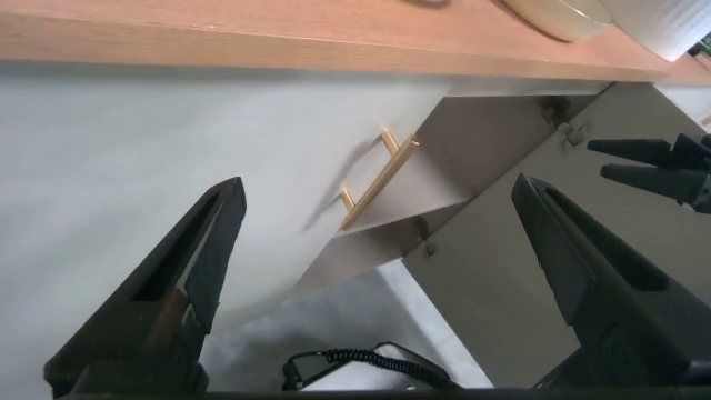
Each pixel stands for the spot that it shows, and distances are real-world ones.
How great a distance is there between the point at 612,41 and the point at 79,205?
1.902 feet

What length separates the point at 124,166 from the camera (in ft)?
0.702

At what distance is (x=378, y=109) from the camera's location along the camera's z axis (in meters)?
0.294

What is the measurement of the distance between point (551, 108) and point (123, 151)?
63.8cm

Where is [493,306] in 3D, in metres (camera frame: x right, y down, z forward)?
(0.313, 0.228, 0.800)

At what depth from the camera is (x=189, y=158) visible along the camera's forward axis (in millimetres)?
236

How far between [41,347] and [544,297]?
30.73 inches

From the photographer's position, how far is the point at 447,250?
0.854m

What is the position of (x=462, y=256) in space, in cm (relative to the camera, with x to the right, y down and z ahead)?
(25.0, 11.8, 82.4)

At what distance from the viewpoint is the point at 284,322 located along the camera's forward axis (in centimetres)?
88.7

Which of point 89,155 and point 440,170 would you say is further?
point 440,170

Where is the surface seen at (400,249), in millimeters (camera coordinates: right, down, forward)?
(127, 122, 979)

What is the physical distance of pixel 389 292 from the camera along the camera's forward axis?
3.497 feet

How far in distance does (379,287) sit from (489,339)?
0.335 meters

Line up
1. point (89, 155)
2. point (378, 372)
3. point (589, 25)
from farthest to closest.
1. point (378, 372)
2. point (589, 25)
3. point (89, 155)

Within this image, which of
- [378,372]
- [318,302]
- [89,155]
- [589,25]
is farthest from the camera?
[318,302]

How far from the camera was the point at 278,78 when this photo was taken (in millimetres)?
214

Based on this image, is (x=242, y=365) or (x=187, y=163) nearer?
(x=187, y=163)

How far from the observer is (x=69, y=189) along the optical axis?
20.7 centimetres

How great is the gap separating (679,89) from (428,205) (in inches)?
17.43

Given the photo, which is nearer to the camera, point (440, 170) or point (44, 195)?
point (44, 195)

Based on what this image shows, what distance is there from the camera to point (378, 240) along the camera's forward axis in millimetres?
1012

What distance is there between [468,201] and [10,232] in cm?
73.1
